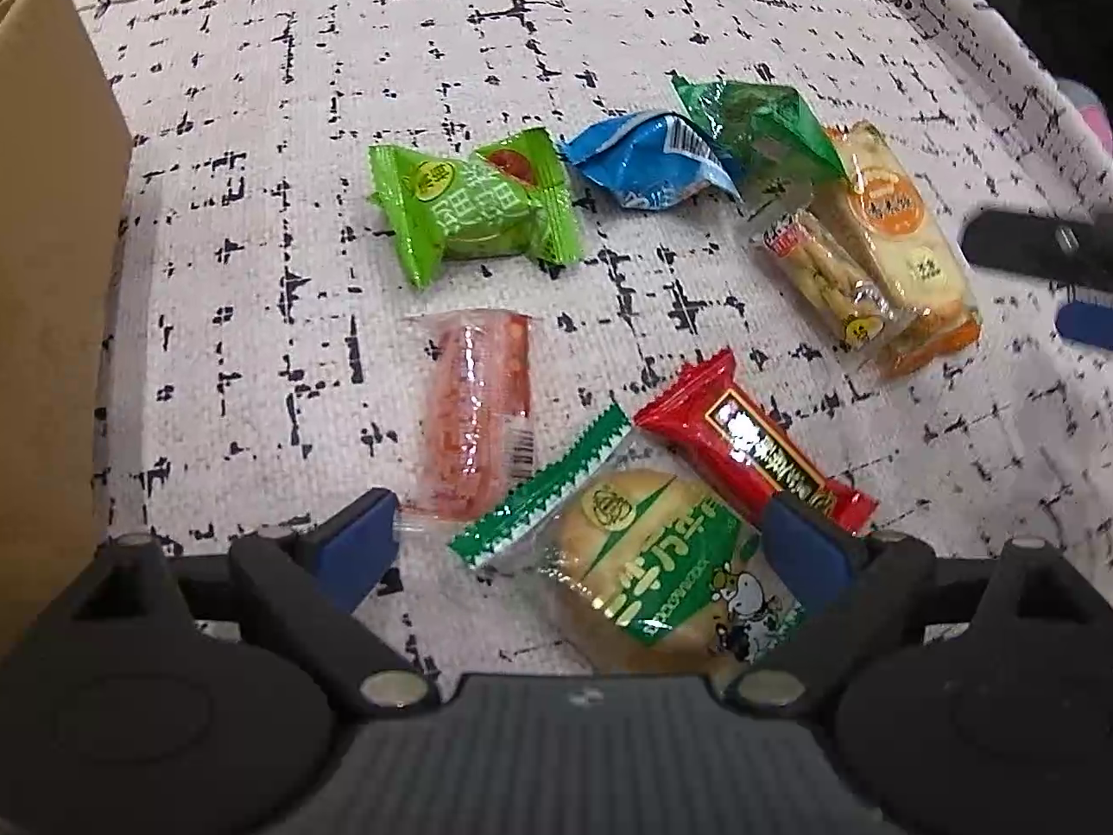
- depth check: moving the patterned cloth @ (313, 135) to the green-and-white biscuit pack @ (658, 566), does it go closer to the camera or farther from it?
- Closer
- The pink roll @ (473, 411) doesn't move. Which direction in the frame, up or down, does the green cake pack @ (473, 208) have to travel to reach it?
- Down
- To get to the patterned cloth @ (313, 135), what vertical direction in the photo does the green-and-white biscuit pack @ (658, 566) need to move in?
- Up
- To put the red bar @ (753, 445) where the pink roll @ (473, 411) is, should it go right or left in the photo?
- Left
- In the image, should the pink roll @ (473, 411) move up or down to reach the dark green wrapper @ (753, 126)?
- Up
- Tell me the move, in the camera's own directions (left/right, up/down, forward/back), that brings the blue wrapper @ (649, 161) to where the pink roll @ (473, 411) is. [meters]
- Left by 0.047 m / down by 0.074 m / back by 0.041 m
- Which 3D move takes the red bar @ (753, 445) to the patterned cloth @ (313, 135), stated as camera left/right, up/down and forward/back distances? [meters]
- Left by 0.137 m / up by 0.099 m / forward by 0.034 m
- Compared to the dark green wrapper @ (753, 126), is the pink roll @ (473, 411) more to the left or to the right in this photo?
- Left
